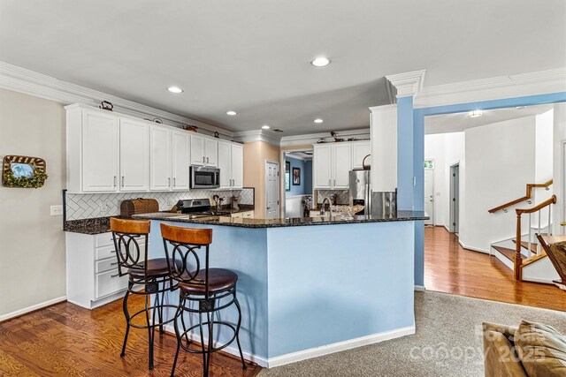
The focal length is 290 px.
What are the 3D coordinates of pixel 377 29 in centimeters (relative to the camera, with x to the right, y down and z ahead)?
(71, -121, 216)

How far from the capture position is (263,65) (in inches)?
111

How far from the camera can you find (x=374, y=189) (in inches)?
131

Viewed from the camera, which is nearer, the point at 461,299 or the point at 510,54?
the point at 510,54

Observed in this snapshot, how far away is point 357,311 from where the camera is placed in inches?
91.4

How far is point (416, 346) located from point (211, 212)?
13.0 feet

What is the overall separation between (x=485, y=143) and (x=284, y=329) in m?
5.59

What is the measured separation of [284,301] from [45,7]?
2.60 metres

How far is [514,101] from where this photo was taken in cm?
315

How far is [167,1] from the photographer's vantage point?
1837mm

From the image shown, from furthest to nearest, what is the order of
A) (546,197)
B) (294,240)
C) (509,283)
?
1. (546,197)
2. (509,283)
3. (294,240)

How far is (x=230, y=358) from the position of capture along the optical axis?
221 centimetres

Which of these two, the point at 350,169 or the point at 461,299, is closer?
the point at 461,299

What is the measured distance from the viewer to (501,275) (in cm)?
417

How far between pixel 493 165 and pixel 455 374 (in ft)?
15.8

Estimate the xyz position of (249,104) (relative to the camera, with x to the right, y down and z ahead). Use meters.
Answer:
(-0.48, -1.23, 4.17)

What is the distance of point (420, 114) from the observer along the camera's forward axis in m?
3.50

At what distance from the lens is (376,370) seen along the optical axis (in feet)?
6.62

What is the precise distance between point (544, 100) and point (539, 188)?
8.48 ft

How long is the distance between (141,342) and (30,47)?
106 inches

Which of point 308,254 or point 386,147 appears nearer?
point 308,254

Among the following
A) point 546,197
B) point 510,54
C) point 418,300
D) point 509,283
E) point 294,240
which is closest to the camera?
point 294,240

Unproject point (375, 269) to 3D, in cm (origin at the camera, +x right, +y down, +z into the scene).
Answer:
(77, 67, 237)
